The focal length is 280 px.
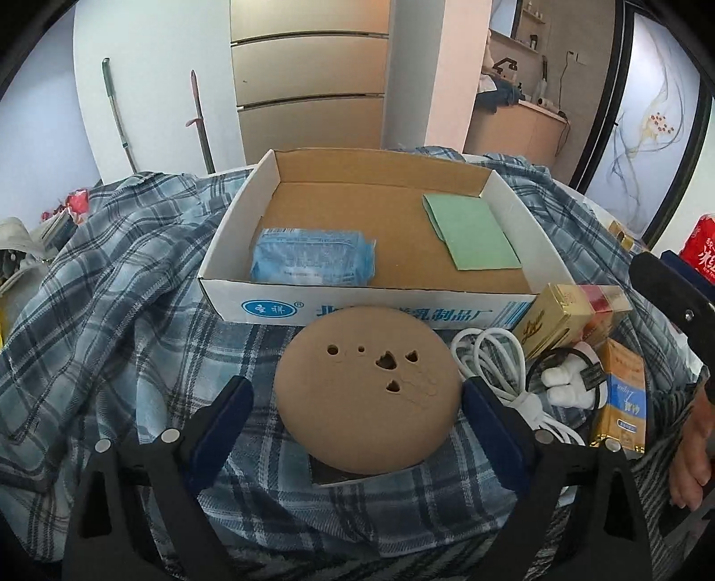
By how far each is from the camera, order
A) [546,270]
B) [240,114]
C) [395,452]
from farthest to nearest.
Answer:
[240,114] > [546,270] > [395,452]

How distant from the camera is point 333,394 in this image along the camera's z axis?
0.334 feet

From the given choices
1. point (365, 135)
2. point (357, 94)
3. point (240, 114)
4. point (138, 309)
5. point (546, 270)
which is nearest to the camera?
point (138, 309)

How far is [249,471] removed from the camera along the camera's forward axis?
0.337ft

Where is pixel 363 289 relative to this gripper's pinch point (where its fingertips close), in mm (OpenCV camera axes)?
(3, -41, 1)

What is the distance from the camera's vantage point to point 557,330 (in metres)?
0.12

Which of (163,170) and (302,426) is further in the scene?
(163,170)

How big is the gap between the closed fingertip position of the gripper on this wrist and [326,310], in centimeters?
3.7

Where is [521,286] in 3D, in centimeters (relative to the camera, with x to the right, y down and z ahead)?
(13.5, -1.3, 19.8)

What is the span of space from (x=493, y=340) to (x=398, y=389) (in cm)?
7.1

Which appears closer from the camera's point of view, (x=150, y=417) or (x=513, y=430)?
(x=513, y=430)

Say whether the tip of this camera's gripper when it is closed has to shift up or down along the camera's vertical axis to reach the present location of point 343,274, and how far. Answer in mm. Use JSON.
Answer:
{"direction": "up", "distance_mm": 52}

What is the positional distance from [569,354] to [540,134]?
5.534ft

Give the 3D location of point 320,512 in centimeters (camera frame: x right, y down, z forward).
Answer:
(-1.6, 9.2, 9.3)

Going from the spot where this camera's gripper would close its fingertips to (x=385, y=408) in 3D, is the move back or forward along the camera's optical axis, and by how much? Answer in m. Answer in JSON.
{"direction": "back", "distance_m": 0.032}

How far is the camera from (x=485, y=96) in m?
0.92

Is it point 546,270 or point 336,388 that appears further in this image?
point 546,270

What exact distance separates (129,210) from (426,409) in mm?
326

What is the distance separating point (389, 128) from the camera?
4.349 feet

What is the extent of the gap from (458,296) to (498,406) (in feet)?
0.22

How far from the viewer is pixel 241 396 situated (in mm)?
96

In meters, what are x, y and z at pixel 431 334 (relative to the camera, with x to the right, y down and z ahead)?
(0.034, 0.015, 0.123)

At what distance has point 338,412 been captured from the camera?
97mm

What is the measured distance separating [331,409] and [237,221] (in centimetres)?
14.5

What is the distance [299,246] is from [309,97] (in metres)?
0.88

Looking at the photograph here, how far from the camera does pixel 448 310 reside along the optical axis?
0.477ft

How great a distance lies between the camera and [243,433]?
0.378 feet
